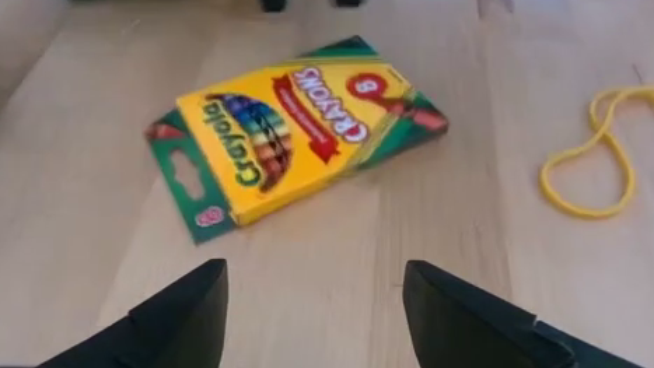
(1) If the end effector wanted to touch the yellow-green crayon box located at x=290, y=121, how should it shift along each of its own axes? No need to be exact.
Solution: left: 0 inches, up: 1 inch, forward: 4 inches
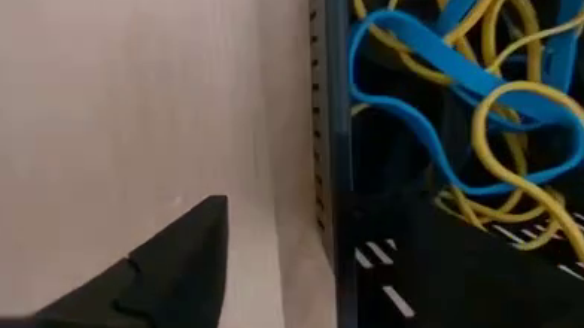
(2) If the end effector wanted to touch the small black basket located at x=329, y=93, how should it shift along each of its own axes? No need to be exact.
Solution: right: 0 inches, up: 1 inch, forward: 0 inches
